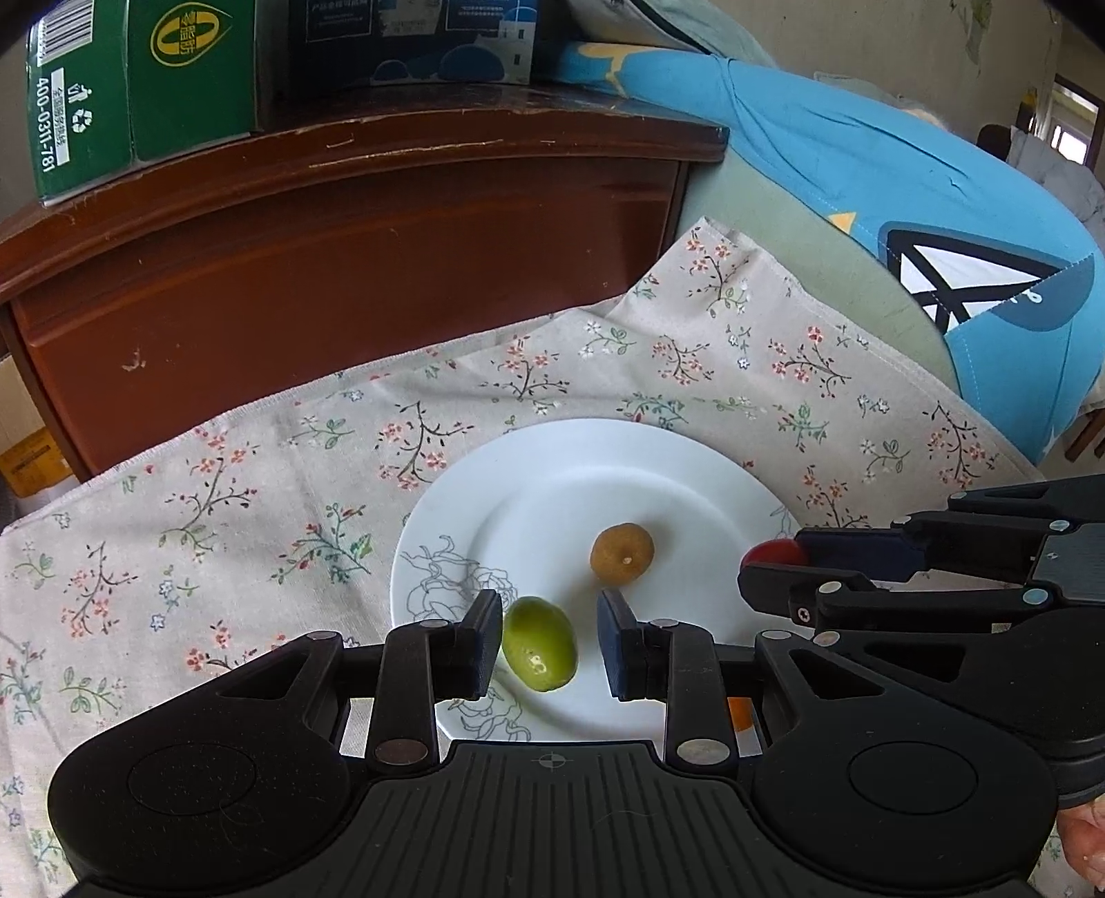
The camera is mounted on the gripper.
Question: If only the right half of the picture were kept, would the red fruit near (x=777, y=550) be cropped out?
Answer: No.

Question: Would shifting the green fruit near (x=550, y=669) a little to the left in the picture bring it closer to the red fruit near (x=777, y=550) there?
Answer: No.

